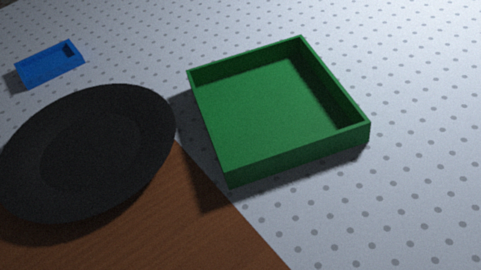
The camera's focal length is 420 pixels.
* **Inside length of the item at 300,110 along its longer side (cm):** 16.4 centimetres
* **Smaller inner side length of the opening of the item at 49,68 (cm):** 4.4 centimetres
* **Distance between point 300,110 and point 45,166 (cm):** 29.3 centimetres
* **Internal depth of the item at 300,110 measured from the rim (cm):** 2.5 centimetres
